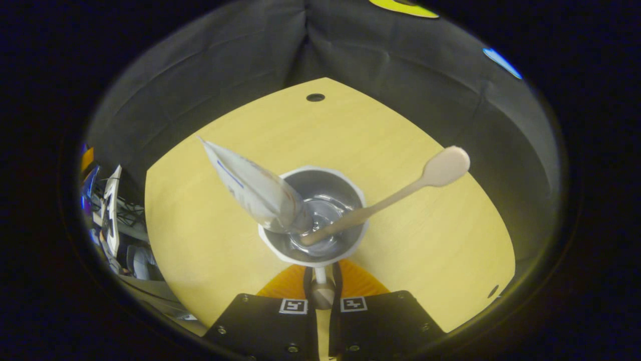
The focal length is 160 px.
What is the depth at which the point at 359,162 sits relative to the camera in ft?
1.013

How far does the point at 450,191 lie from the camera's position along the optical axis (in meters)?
0.273

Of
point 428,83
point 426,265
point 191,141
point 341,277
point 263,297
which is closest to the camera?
point 263,297

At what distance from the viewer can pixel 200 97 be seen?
0.666m

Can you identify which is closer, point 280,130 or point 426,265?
point 426,265

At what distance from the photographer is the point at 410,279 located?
20.0cm

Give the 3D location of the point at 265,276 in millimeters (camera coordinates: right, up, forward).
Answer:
(-93, -171, 213)

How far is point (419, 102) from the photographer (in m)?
0.357

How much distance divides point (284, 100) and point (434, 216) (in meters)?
0.519

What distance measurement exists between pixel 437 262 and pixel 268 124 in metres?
0.514

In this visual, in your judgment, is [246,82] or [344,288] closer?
[344,288]

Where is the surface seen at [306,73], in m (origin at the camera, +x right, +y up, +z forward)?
(-0.085, 0.700, 0.697)

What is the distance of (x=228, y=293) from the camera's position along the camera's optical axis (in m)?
0.189

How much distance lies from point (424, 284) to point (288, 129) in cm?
47.1

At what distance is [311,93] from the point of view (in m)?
0.438

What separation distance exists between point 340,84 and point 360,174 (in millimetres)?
420

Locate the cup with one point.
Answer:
(315,215)

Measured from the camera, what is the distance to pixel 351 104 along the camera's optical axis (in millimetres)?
404
